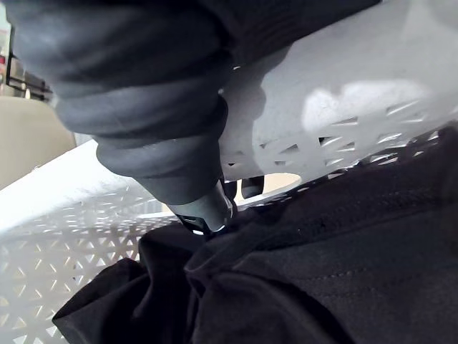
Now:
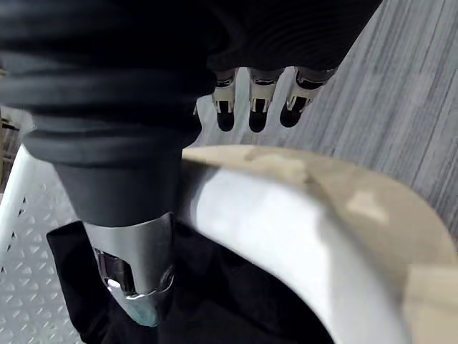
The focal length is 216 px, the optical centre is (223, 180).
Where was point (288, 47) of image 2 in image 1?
on the gripper
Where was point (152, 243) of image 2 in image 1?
on the gripper
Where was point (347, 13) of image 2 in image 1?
on the gripper
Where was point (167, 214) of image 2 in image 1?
on the gripper
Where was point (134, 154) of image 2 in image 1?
on the gripper
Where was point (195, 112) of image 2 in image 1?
on the gripper
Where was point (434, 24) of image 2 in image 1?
out of view
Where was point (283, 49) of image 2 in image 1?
on the gripper
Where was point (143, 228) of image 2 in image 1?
on the gripper
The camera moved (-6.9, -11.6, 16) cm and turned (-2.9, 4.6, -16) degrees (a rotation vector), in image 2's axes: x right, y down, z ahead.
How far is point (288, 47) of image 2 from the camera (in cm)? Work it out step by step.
In image 1: it moves with the camera, so can't triangulate
Estimated depth ~ 6.0 cm
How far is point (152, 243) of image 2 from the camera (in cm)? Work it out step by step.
In image 1: it moves with the camera, so can't triangulate
Estimated depth ~ 6.8 cm
